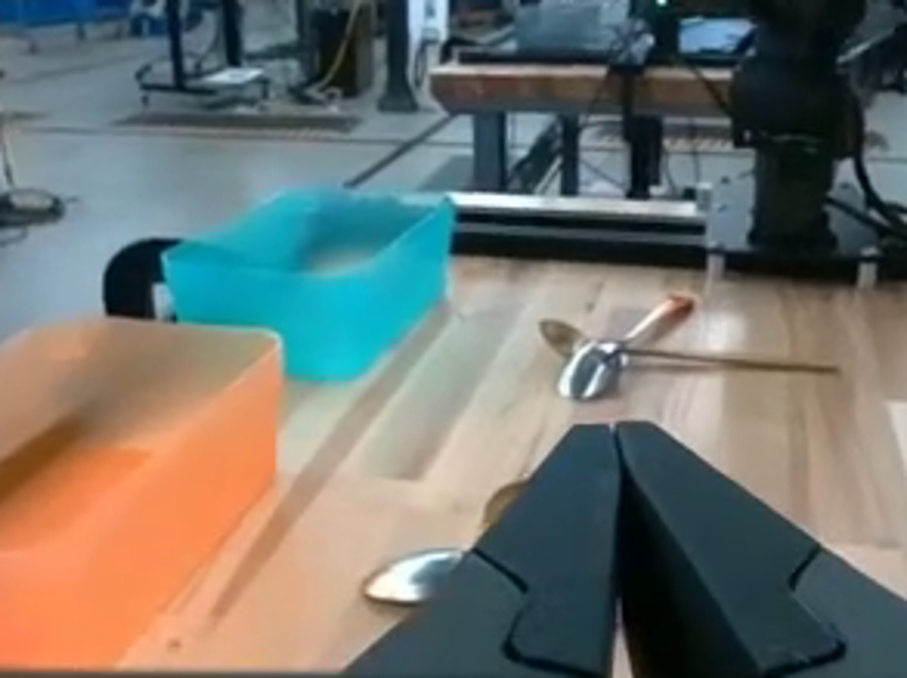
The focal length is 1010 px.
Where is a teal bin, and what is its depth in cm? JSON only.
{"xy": [376, 286], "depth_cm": 58.5}
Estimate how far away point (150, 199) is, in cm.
405.0
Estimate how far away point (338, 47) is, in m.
5.25
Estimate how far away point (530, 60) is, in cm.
188.2
